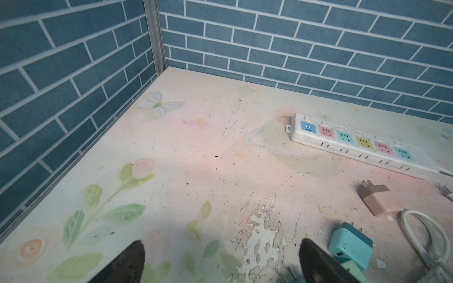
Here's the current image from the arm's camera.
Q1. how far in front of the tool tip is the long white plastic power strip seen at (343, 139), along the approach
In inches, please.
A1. 10.4 inches

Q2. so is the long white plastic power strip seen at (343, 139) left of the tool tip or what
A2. no

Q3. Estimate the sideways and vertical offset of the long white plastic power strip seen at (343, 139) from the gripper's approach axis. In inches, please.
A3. 10.8 inches to the right, then 2.0 inches down

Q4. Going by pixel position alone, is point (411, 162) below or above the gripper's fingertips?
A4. above

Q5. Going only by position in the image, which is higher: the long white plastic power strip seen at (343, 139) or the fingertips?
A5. the long white plastic power strip seen at (343, 139)

